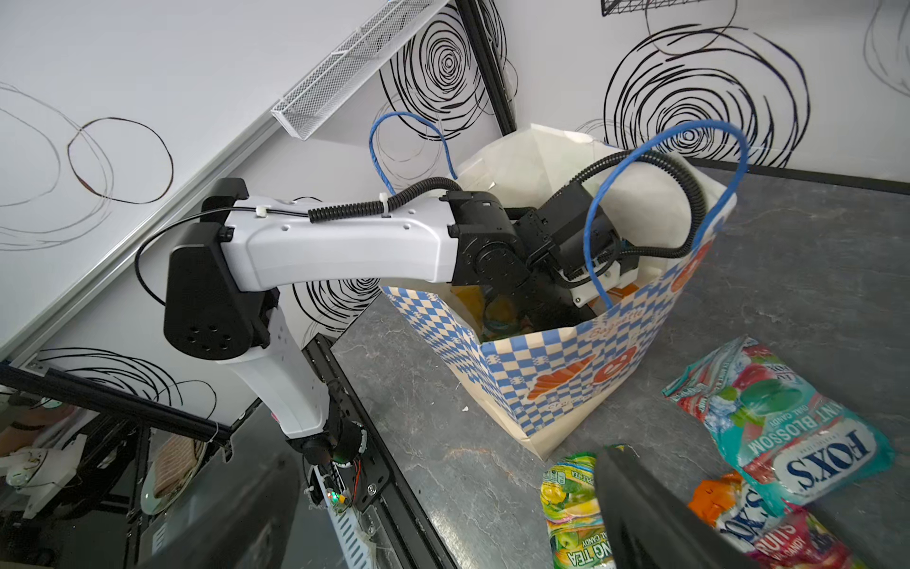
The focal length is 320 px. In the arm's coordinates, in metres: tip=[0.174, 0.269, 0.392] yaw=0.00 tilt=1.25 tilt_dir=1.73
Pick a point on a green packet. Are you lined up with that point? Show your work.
Green packet: pixel (579, 546)
Going straight down, the gripper lands at: (591, 554)
Gap right in the picture ≈ -0.009 m
Gap up in the picture ≈ 0.006 m
Picture right, in the arm's axes = (cos(yaw), sin(yaw)) = (cos(0.00), sin(0.00)) = (1.000, 0.000)
Picture up, in the arm's axes = (-sin(yaw), cos(yaw)) = (0.000, 1.000)
Move = gap right × picture right + gap up × picture up = -0.009 × (1.000, 0.000) + 0.006 × (0.000, 1.000) = (-0.009, 0.006) m
New position = tip + move = (0.174, 0.269) + (-0.009, 0.006) = (0.165, 0.275) m
Length of the move = √((-0.009)² + 0.006²) = 0.011 m
Lined up (within 0.02 m)? 0.011 < 0.02, so yes
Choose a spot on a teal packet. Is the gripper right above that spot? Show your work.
Teal packet: pixel (794, 441)
Going straight down, the gripper lands at: (591, 554)
Gap right in the picture ≈ 0.205 m
Gap up in the picture ≈ 0.068 m
Picture right, in the arm's axes = (cos(yaw), sin(yaw)) = (cos(0.00), sin(0.00)) = (1.000, 0.000)
Picture up, in the arm's axes = (-sin(yaw), cos(yaw)) = (0.000, 1.000)
Move = gap right × picture right + gap up × picture up = 0.205 × (1.000, 0.000) + 0.068 × (0.000, 1.000) = (0.205, 0.068) m
New position = tip + move = (0.174, 0.269) + (0.205, 0.068) = (0.379, 0.337) m
Length of the move = √(0.205² + 0.068²) = 0.216 m
Lined up (within 0.02 m)? 0.216 ≥ 0.02, so no
